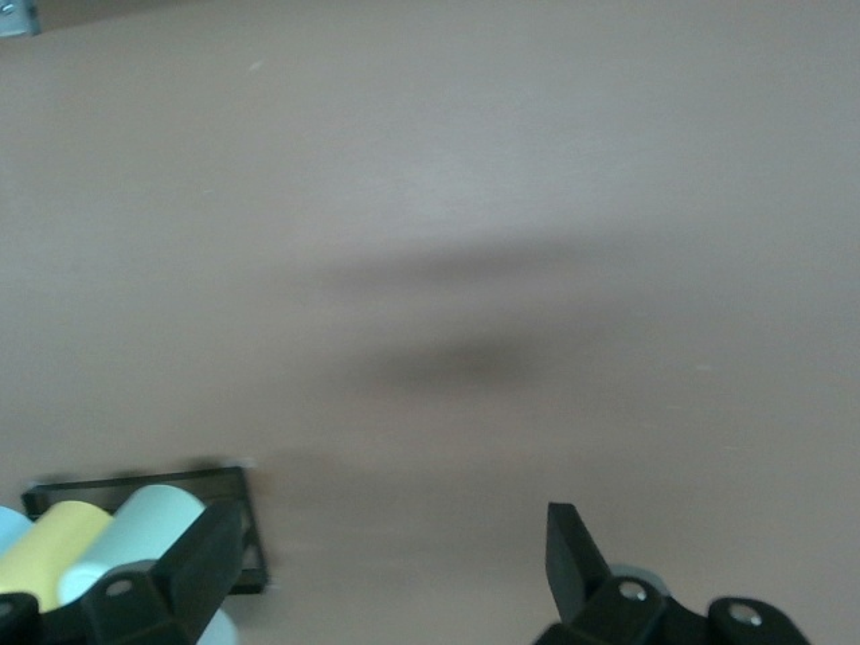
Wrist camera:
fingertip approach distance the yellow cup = 0.19m
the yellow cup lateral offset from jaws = 0.27m left
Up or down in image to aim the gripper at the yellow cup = Down
